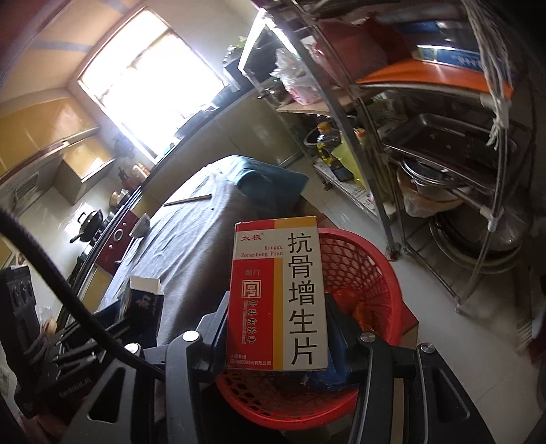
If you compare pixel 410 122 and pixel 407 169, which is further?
pixel 410 122

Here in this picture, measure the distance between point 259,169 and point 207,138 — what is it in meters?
1.306

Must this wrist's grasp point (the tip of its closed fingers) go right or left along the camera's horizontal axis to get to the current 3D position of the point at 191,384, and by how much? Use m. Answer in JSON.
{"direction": "left", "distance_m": 0.028}

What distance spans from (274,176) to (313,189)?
87.5 cm

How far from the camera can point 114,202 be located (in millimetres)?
1674

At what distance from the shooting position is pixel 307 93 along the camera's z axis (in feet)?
1.695

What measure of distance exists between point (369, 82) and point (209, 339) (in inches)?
16.91

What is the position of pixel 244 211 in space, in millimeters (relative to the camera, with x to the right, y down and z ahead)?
(-49, -45, 319)

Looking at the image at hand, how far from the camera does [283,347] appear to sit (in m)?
0.084

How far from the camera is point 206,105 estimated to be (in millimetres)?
1553

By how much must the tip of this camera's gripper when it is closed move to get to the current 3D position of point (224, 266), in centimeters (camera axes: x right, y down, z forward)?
(-7.3, -0.1, 15.4)

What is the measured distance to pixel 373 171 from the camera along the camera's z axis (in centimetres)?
52.7

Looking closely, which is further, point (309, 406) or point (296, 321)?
point (309, 406)

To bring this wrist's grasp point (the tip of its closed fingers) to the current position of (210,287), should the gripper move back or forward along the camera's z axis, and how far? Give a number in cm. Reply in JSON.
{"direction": "forward", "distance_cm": 13.6}

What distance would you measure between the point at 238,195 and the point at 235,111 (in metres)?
1.423

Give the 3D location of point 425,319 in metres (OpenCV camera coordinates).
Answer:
(0.465, 0.245, 0.502)

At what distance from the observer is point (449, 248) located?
45.1cm

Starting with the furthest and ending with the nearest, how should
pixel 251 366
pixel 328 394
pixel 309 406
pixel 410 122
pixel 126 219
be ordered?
pixel 126 219 → pixel 410 122 → pixel 328 394 → pixel 309 406 → pixel 251 366

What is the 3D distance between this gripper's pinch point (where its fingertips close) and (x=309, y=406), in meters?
0.160

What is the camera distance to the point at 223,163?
0.602 metres

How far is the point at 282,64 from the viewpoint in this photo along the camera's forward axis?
505mm

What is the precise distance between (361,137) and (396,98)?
11.95 inches

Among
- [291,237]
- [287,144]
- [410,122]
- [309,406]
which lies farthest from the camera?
[287,144]

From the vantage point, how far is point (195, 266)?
27.9cm

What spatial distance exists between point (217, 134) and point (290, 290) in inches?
66.22

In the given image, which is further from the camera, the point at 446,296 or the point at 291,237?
the point at 446,296

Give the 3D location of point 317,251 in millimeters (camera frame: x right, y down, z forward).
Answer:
(22, 5, 107)
